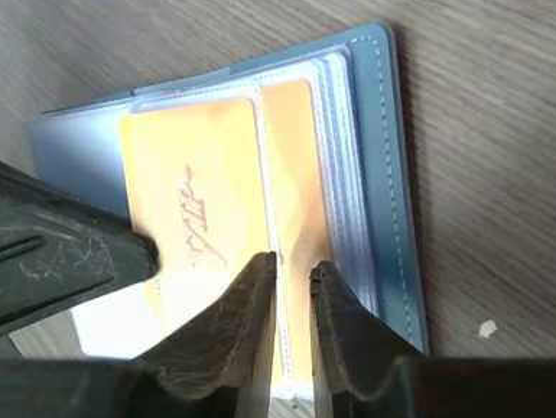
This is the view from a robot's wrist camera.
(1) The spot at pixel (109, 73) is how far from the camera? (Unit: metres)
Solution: Approx. 0.225 m
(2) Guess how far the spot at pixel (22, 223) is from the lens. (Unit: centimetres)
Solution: Approx. 18.1 cm
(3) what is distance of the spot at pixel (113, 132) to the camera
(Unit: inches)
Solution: Approx. 7.9 in
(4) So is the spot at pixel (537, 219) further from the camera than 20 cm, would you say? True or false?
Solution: False
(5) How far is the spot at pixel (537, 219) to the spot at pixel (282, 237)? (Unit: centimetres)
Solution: Approx. 6.7 cm
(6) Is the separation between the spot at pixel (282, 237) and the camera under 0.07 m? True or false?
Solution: False
